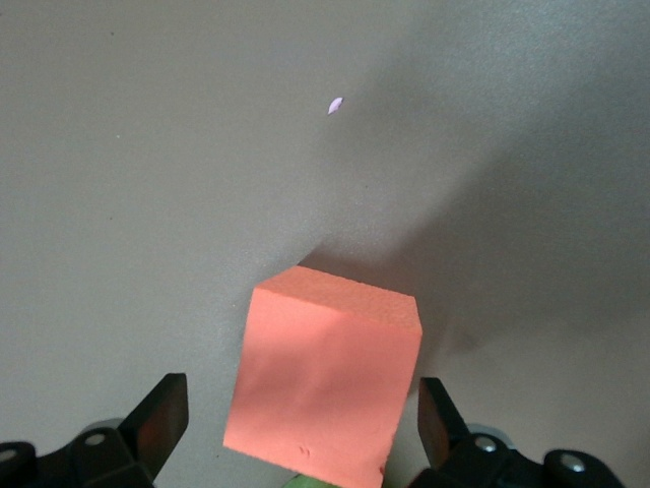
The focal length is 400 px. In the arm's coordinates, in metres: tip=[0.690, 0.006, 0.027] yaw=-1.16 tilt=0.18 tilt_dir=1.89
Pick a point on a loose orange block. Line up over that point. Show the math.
Loose orange block: pixel (325, 381)
Where the gripper would land: (303, 397)
Error right in the picture ~ 0.014 m
Error up in the picture ~ 0.018 m
Picture right, in the arm's axes = (cos(yaw), sin(yaw)) = (cos(-1.16), sin(-1.16)) = (0.399, -0.917)
Picture up, in the arm's axes = (-sin(yaw), cos(yaw)) = (0.917, 0.399)
Move = error right * picture right + error up * picture up = 0.014 * (0.399, -0.917) + 0.018 * (0.917, 0.399) = (0.022, -0.006) m
Target = tip + move = (0.690, 0.006) + (0.022, -0.006) = (0.712, 0.000) m
Distance to move = sqrt(0.022**2 + (-0.006)**2) = 0.023 m
Lined up before the move (within 0.02 m)? 0.023 >= 0.02, so no
